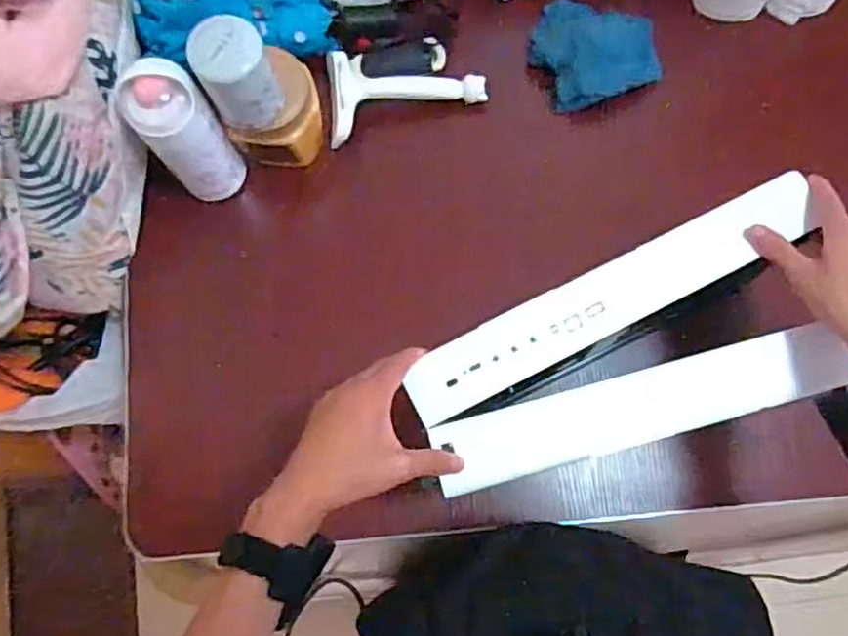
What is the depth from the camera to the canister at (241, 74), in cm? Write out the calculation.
Edge pixels: (211, 16), (257, 133)
Physical size across the view ≈ 11.6 cm
Size in the image = √((257 - 211)² + (133 - 16)²) = 126 px
Focal length ≈ 680 px
Depth = focal length × physical size / size in the image = 680 × 11.6 / 126 = 62.6 cm
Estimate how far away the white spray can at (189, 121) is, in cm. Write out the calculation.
Edge pixels: (132, 64), (231, 198)
Physical size across the view ≈ 16.6 cm
Size in the image = √((231 - 132)² + (198 - 64)²) = 167 px
Depth = focal length × physical size / size in the image = 680 × 16.6 / 167 = 67.6 cm
